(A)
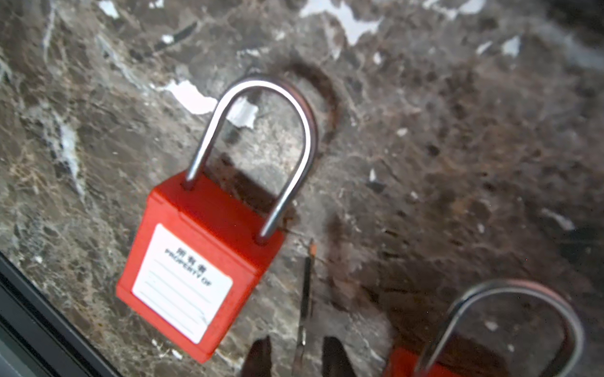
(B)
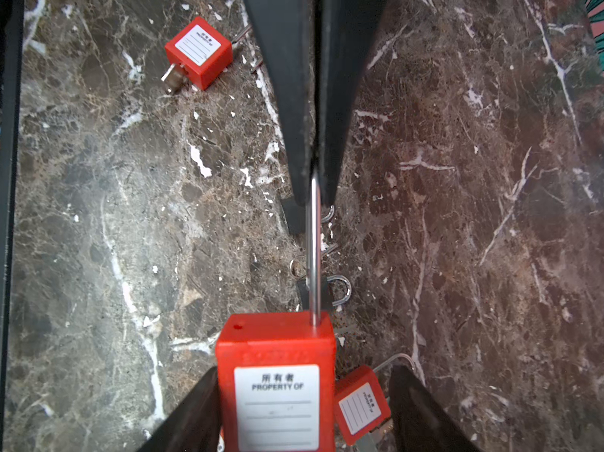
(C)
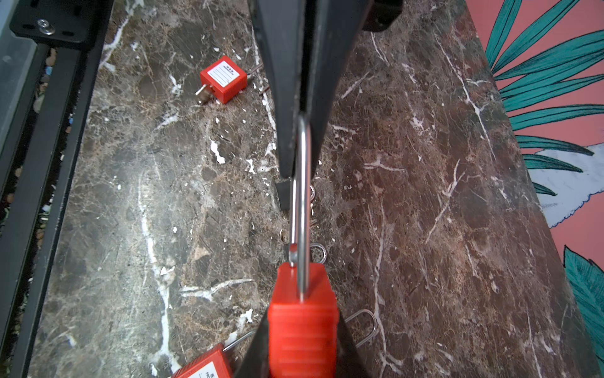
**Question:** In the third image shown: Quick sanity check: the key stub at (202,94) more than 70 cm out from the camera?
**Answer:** no

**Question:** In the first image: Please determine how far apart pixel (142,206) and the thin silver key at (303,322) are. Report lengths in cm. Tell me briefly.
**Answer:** Just about 7.0 cm.

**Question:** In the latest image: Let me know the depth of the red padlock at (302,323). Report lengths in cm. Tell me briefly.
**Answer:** I'd estimate 6.3 cm.

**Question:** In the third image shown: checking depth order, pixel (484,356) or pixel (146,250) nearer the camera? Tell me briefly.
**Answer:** The nearer one is pixel (146,250).

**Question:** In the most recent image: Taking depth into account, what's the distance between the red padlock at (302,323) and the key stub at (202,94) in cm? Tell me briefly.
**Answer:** Looks like 29.5 cm.

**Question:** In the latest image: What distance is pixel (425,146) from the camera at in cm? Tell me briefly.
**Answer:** I'd say 36.0 cm.

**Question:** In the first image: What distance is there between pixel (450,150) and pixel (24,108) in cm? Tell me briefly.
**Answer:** About 15.1 cm, straight-line.

